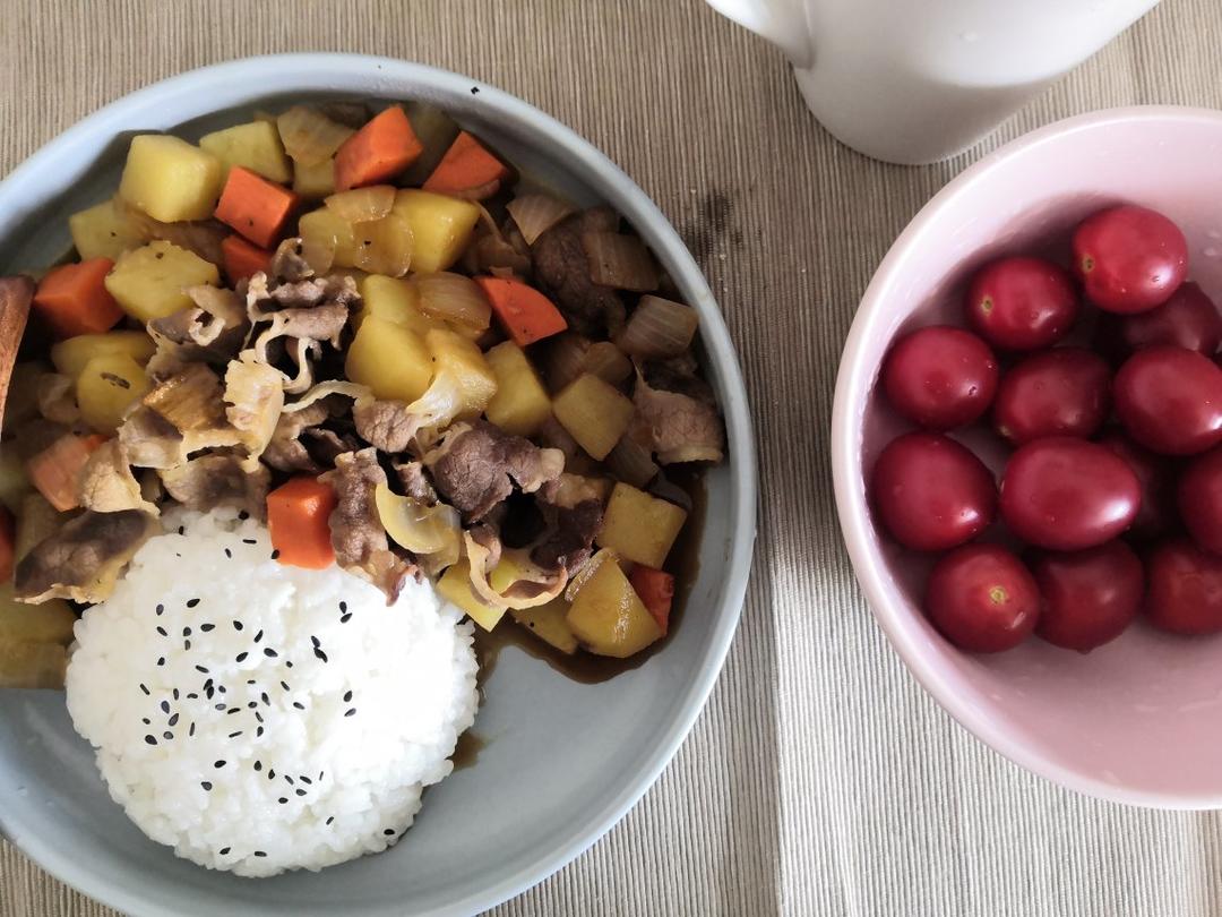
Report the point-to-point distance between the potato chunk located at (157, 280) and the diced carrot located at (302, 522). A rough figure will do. ~78 millimetres
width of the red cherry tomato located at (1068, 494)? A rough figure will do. ~28 millimetres
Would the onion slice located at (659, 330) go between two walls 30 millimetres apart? Yes
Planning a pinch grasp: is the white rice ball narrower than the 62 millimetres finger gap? No
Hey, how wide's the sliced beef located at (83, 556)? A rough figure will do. ~23 millimetres
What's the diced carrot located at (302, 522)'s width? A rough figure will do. ~17 millimetres
